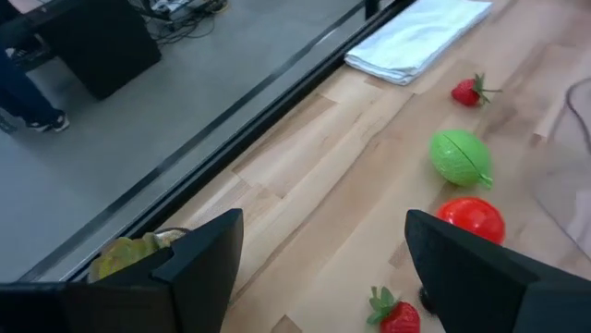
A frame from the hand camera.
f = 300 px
Q1. In which direction, left or right, would the green ball seen at column 461, row 158 travel across the frame if it were brought toward the middle?
A1. Left

Q2. If a wipe transition reveals the image starting from the right edge, is the gripper revealed before or after the red tomato seen at column 471, row 220?
A2. After

Q3. Because of the red tomato seen at column 471, row 220, which side of the frame is the risky lane, right or left?
A3. Right

